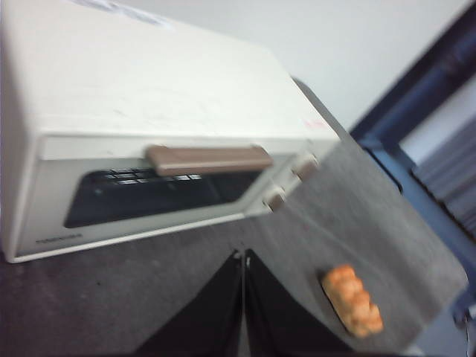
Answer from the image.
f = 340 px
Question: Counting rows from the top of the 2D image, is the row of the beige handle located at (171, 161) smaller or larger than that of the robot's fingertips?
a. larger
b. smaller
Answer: b. smaller

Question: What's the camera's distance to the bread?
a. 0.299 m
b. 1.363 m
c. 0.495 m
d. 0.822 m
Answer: c. 0.495 m

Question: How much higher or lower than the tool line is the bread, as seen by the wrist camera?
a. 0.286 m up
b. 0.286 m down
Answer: b. 0.286 m down

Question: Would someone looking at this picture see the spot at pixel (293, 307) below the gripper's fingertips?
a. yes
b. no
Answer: a. yes

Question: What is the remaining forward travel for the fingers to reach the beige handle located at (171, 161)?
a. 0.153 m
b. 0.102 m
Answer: a. 0.153 m

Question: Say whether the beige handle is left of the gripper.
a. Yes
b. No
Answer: a. Yes

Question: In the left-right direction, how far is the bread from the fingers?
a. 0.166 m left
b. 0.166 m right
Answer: b. 0.166 m right

